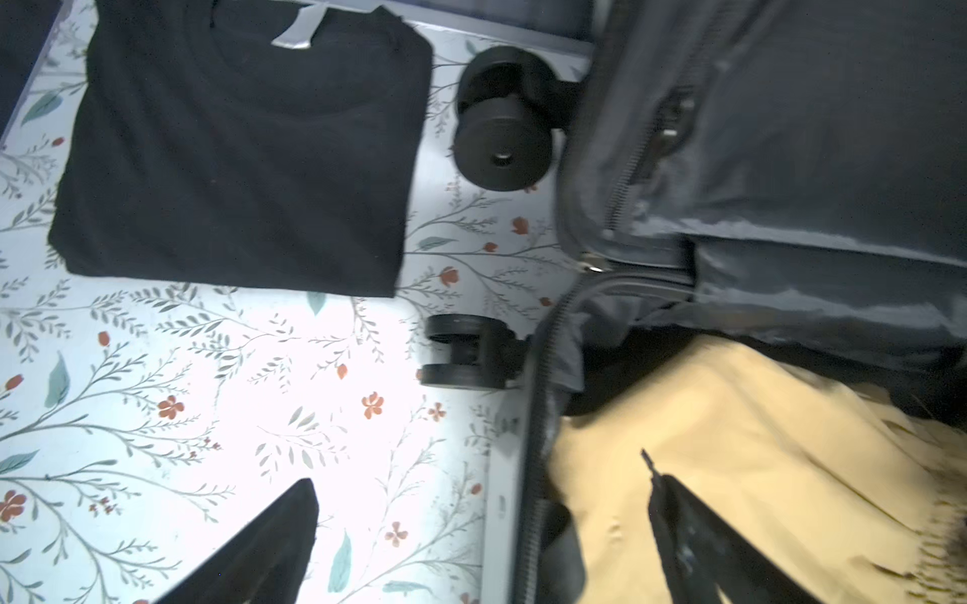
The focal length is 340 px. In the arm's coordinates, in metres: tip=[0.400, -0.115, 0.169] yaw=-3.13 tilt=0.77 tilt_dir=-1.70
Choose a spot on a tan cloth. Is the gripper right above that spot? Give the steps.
Tan cloth: at (834, 479)
Spot straight below the gripper: (450, 447)
Error right in the picture ≈ 0.205 m
Error up in the picture ≈ -0.011 m
Picture right, in the arm's axes = (cos(yaw), sin(yaw)) = (cos(-3.13), sin(-3.13)) = (-1.000, -0.012)
Picture up, in the arm's axes = (-sin(yaw), cos(yaw)) = (0.012, -1.000)
Move = error right × picture right + error up × picture up = 0.205 × (-1.000, -0.012) + (-0.011) × (0.012, -1.000) = (-0.205, 0.009) m
Target = tip + move = (0.400, -0.115) + (-0.205, 0.009) = (0.195, -0.106) m
Distance to move = √((-0.205)² + 0.009²) = 0.205 m
Lined up (within 0.02 m)? 0.205 ≥ 0.02, so no
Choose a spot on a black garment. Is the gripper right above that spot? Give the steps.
Black garment: at (239, 170)
Spot straight below the gripper: (450, 447)
Error right in the picture ≈ -0.157 m
Error up in the picture ≈ 0.177 m
Picture right, in the arm's axes = (cos(yaw), sin(yaw)) = (cos(-3.13), sin(-3.13)) = (-1.000, -0.012)
Picture up, in the arm's axes = (-sin(yaw), cos(yaw)) = (0.012, -1.000)
Move = error right × picture right + error up × picture up = -0.157 × (-1.000, -0.012) + 0.177 × (0.012, -1.000) = (0.159, -0.175) m
Target = tip + move = (0.400, -0.115) + (0.159, -0.175) = (0.559, -0.290) m
Distance to move = √(0.159² + (-0.175)²) = 0.236 m
Lined up (within 0.02 m)? 0.236 ≥ 0.02, so no
